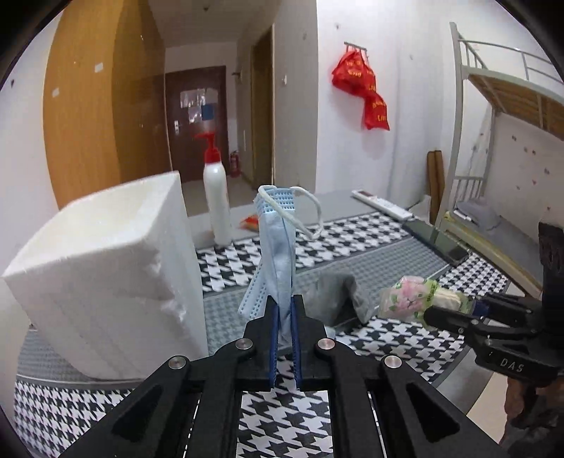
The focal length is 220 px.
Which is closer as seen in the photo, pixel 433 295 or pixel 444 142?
pixel 433 295

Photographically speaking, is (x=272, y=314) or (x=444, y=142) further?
(x=444, y=142)

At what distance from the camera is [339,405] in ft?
0.157

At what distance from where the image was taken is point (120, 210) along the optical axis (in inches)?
8.48

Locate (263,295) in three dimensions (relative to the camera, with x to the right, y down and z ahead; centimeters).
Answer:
(-1.1, 2.8, 12.0)

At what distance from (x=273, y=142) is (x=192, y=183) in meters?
2.031

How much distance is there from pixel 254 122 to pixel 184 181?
1.775 meters

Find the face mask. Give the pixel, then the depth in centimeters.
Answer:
(278, 254), 11.9 centimeters

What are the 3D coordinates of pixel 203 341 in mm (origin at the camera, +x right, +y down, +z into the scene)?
(-83, 100, 198)

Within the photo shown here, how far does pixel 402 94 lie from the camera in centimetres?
128.5

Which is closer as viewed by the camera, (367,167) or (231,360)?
(231,360)

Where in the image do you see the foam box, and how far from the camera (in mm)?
(105, 267), 97 mm

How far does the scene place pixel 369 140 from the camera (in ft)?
4.642

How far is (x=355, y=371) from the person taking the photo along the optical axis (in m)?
0.061

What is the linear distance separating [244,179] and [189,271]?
132.79 inches

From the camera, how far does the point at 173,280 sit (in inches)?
5.53

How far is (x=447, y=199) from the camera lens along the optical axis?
3.626 ft

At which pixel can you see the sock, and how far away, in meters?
[338, 292], 0.231 meters

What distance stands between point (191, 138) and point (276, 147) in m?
2.081

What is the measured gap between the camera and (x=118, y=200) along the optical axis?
0.209 meters
